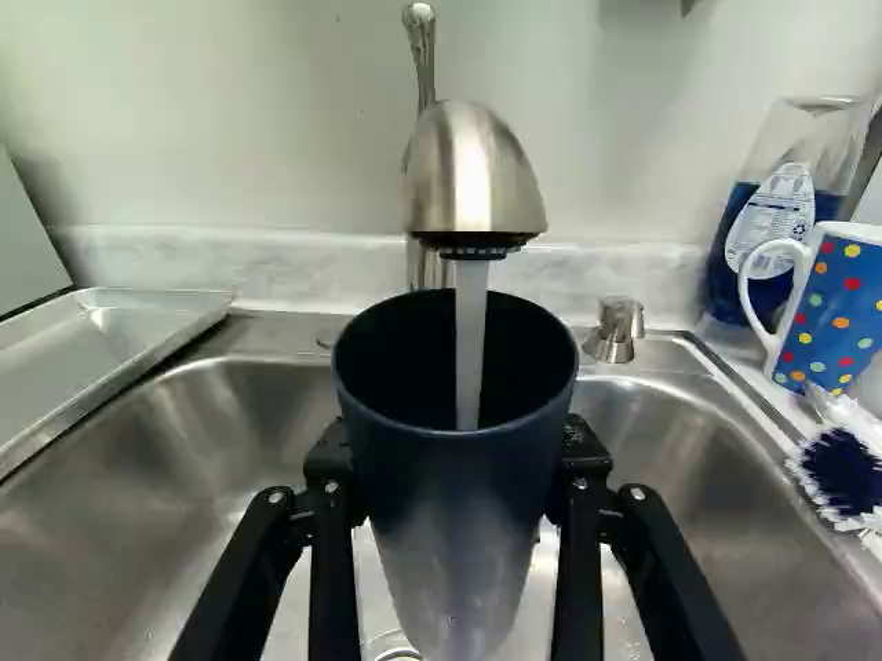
Operator: closer one? the shallow rectangular metal tray / the cup at (824,340)
Robot: the cup
Operator: At what distance from the camera does the faucet at (620,313) appear? Use centimeters.
Robot: approximately 31.9 centimetres
Operator: Roughly how long would you say the faucet at (620,313) is? Use centimeters.
Robot: approximately 6.7 centimetres
